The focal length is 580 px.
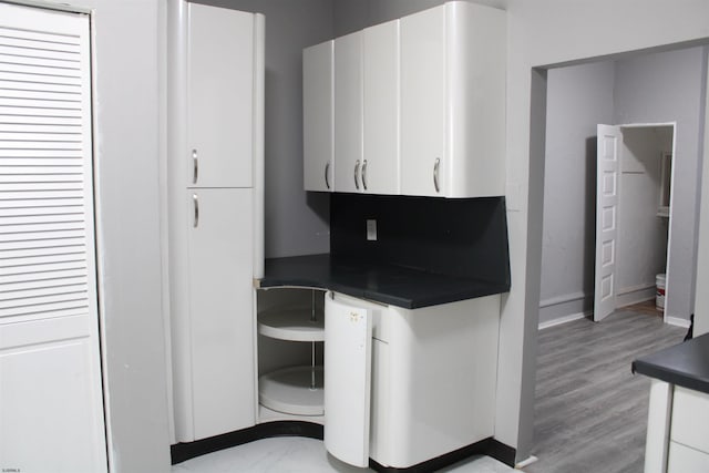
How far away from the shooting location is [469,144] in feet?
8.35

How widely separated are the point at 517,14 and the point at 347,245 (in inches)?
66.8

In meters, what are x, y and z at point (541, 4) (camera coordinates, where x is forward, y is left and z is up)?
(2.51, -0.80, 1.00)

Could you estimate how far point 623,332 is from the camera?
5027 mm

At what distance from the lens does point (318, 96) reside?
3.32 meters

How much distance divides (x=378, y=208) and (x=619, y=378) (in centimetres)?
207

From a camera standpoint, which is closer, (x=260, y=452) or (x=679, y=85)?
(x=260, y=452)

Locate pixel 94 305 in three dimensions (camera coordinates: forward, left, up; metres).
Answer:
(2.32, 1.03, -0.27)

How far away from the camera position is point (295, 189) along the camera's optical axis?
11.9 feet

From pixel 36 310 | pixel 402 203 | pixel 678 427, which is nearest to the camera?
pixel 678 427

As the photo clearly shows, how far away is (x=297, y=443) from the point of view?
9.92ft

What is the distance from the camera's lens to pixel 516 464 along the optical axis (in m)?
2.78

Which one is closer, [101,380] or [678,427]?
[678,427]

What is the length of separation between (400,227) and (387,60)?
37.8 inches

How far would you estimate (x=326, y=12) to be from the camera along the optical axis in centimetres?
370

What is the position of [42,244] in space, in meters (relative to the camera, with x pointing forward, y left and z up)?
(2.19, 1.17, -0.03)

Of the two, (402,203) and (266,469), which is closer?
(266,469)

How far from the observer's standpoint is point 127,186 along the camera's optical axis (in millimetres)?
2326

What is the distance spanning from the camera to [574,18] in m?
2.40

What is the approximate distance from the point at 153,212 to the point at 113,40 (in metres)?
0.68

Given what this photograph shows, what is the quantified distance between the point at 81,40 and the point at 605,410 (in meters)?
3.32

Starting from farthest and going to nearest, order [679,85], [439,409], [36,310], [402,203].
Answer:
[679,85] > [402,203] > [439,409] > [36,310]

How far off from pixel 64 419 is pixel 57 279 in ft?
1.81
